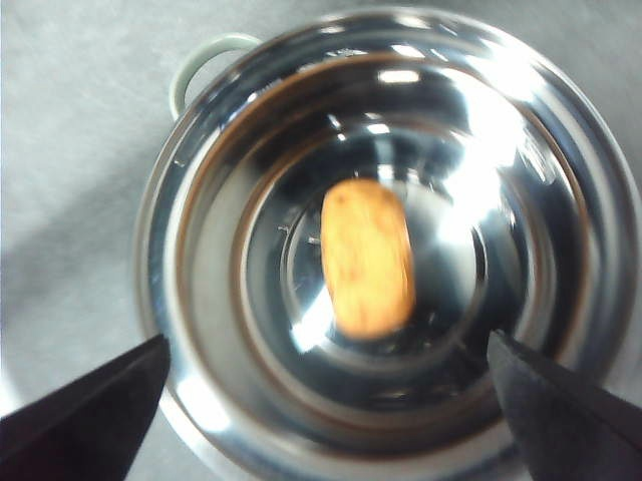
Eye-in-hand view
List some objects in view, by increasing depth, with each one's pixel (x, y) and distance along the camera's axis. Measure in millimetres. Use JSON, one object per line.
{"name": "orange bread roll", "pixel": [367, 256], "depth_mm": 245}
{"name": "stainless steel bowl", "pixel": [523, 206], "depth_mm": 252}

